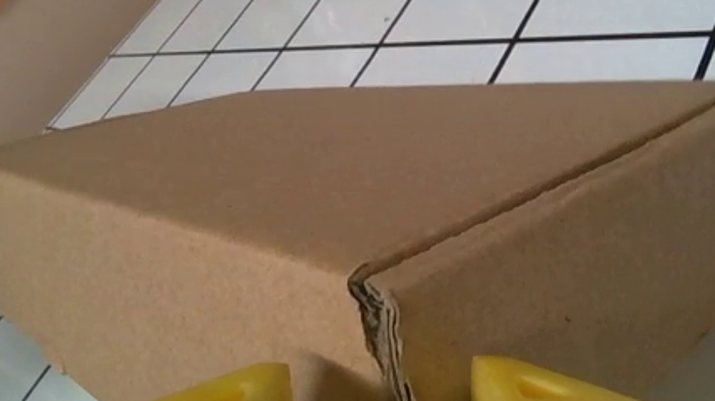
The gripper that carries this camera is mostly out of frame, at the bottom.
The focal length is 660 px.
[request] from the fingertips, is the cardboard seen at (370, 238) under 0.04 m away
[reply] Yes.
